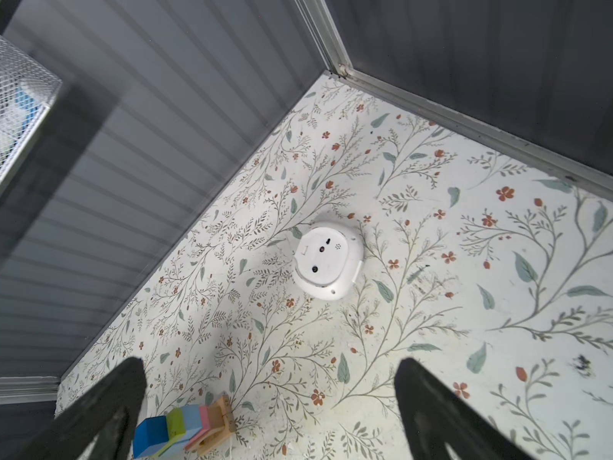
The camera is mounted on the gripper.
[request] Depth to point <555, 131>, please. Report lengths in mm. Number only.
[reply] 342
[request] Camera distance of point <125, 262>? Report lengths in mm. Number only.
[reply] 623
[request] How much distance separates the camera from point <552, 242>? Report lengths in mm. Number only.
[reply] 305
[request] Estimate the camera's range to point <115, 112>. Report lengths in mm. Number only.
[reply] 426
[request] what is distance of point <188, 377> to the camera
Report lengths in mm. Number only.
[reply] 468
[request] Tell me the distance from the viewpoint to point <4, 291>. Report lengths in mm. Number only.
[reply] 495
[request] Where along the depth axis is point <50, 197>, counting from the camera? Report lengths in mm. Number only.
[reply] 443
